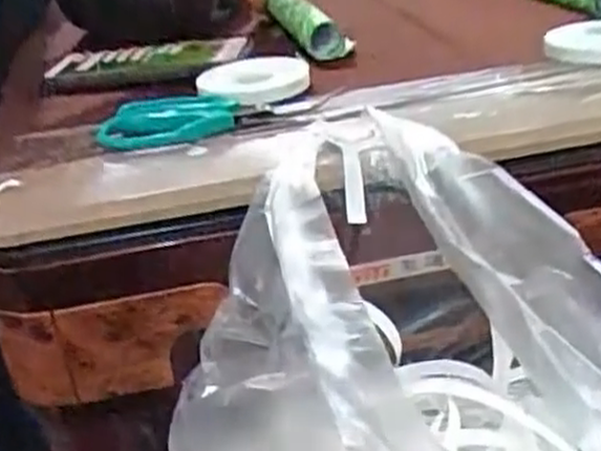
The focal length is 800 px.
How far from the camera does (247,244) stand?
43.2 cm

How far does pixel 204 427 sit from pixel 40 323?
0.119m

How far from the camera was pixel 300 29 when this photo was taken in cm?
68.8

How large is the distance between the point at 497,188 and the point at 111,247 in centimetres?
20.7

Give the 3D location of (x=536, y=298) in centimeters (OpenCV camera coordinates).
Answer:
(9.7, 3.1, 32.8)

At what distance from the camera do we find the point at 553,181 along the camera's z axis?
48.6 cm

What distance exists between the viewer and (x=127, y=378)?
46.3cm

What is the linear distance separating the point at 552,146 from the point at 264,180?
0.170 metres

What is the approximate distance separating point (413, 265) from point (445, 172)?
0.089 meters

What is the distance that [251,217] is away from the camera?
17.08 inches

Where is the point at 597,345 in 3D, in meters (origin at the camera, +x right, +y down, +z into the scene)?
(0.114, 0.047, 0.306)

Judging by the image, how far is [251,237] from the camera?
43.2cm

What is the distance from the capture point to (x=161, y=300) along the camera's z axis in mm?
451

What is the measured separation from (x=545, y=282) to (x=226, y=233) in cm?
17.9

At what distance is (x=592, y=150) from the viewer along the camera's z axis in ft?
1.585

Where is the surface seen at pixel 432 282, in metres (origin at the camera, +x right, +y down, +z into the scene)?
(0.079, 0.035, 0.483)

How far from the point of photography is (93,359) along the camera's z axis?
0.453 meters

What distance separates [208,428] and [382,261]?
145 millimetres
